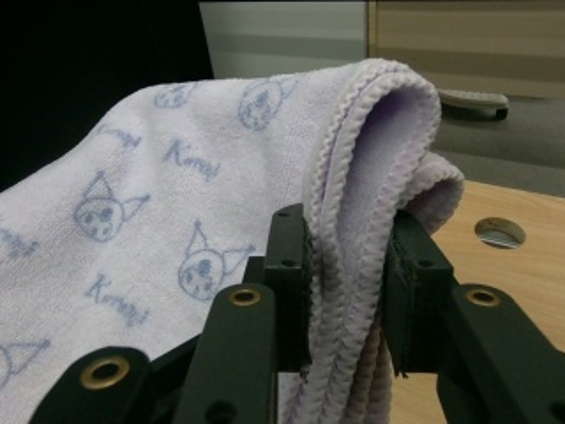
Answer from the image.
distance from the towel located at column 198, row 193 to the spot at pixel column 334, row 271 is roughly 6.0 cm
Looking at the spot at pixel column 45, row 135 and the towel located at column 198, row 193, the camera sits closer to the towel located at column 198, row 193.
The spot at pixel column 334, row 271 sits 8.9 cm from the camera.
The distance from the camera to the spot at pixel column 502, row 318 is 5.9 cm.
Seen from the camera, the spot at pixel column 230, row 228 lies at a depth of 11.7 cm.
The spot at pixel column 444, row 350 lies at roughly 7.0 cm from the camera.
